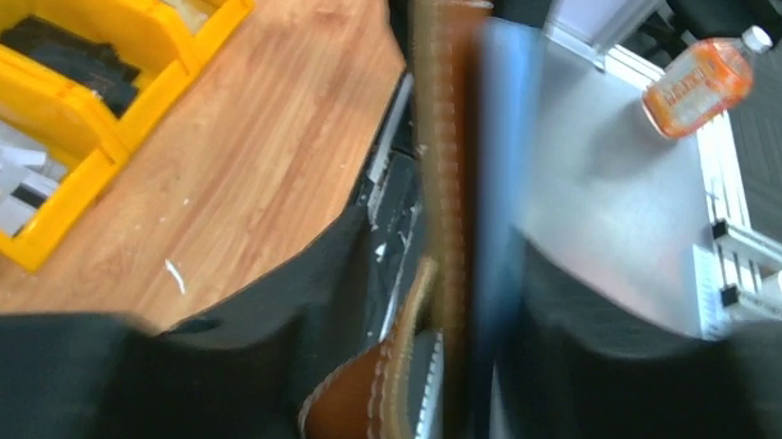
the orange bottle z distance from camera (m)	0.807
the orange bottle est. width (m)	0.108
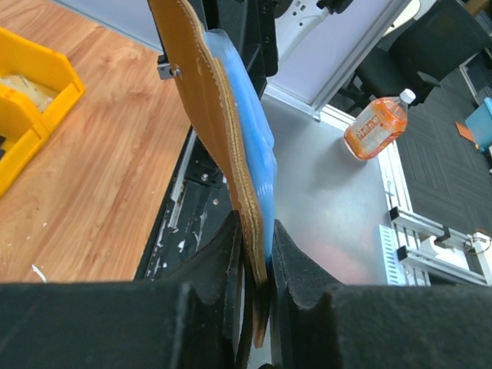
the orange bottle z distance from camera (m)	0.842
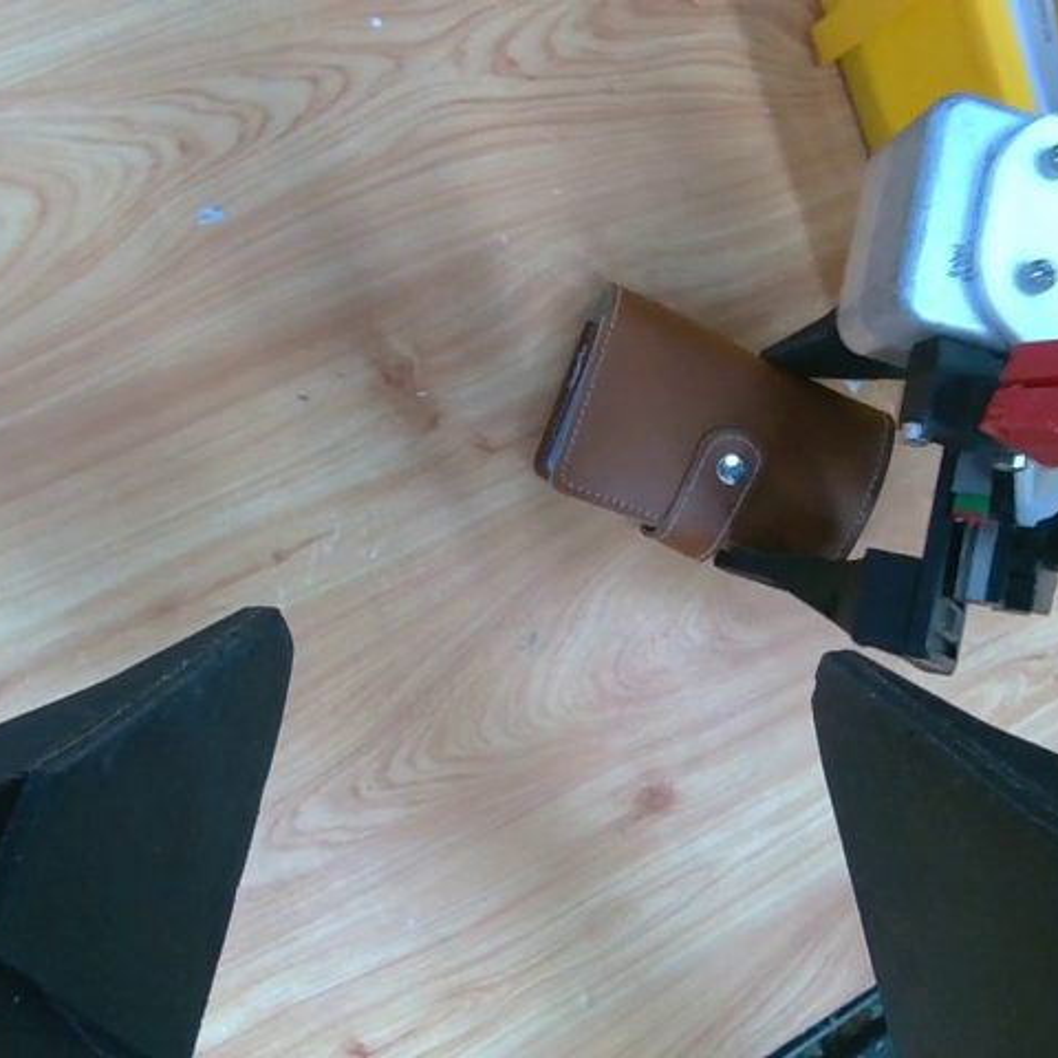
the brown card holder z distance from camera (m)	0.296
